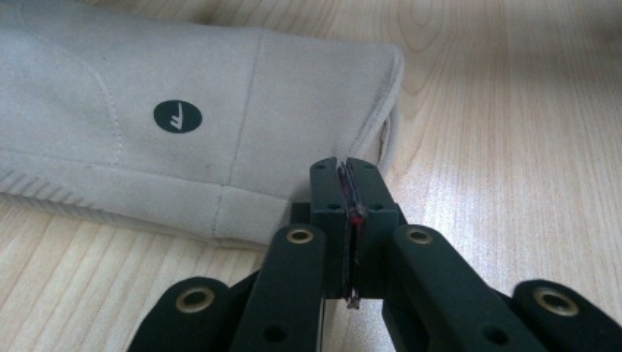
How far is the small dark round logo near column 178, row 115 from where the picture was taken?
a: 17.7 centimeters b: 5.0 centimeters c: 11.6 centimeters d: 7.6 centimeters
c
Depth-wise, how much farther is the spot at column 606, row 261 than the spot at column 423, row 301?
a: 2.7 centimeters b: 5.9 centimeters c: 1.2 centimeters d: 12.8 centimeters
b
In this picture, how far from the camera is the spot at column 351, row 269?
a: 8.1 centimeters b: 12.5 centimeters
a
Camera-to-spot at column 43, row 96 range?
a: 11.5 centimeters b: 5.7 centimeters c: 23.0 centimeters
a
